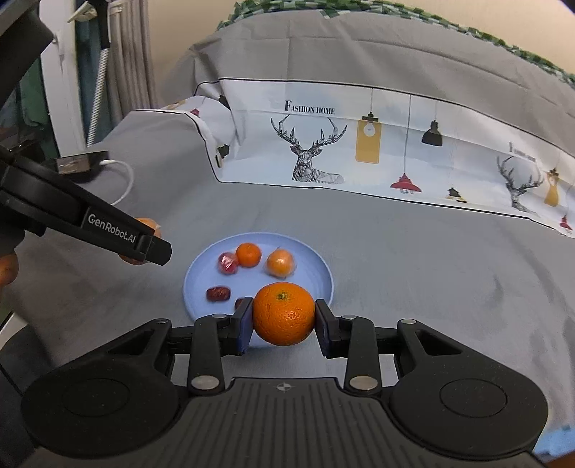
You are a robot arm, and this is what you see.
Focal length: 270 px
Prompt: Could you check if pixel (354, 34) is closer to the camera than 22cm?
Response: no

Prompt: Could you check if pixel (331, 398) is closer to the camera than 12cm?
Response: yes

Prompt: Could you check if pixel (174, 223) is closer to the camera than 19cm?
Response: no

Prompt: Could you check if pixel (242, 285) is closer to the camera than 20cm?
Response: no

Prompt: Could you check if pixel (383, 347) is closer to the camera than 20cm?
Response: yes

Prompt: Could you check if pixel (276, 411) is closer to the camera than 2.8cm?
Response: no

